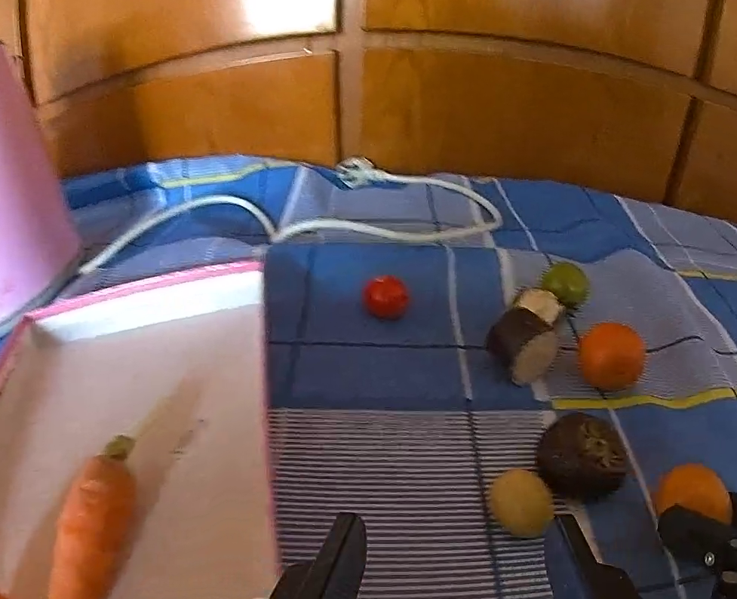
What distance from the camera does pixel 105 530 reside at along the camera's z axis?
0.15 metres

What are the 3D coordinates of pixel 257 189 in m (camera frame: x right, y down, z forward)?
(-0.113, -0.113, 0.452)

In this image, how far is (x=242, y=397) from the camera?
231 millimetres

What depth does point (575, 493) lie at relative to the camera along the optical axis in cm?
17.1

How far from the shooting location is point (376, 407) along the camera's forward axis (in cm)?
22.8

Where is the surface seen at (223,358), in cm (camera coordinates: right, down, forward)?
(-8.4, 3.1, 25.6)

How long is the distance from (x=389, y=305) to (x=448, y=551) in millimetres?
154

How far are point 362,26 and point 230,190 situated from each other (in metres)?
0.21

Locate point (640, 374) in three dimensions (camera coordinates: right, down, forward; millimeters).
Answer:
(149, 37, 222)

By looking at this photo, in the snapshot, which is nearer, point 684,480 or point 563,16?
point 684,480

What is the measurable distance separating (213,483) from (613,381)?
21.0cm

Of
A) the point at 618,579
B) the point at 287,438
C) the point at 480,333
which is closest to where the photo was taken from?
the point at 618,579

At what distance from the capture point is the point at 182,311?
0.29 m

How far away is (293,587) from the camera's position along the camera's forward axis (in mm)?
77

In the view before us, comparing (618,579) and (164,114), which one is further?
(164,114)

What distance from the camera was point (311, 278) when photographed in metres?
0.31

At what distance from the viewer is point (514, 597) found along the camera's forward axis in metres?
0.14

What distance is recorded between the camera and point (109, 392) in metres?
0.24

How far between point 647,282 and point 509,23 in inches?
11.52

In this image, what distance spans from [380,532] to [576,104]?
18.16 inches

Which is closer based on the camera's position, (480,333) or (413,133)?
(480,333)

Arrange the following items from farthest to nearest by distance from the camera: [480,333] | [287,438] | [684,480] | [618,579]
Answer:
[480,333]
[287,438]
[684,480]
[618,579]

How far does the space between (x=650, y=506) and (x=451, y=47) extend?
434 millimetres
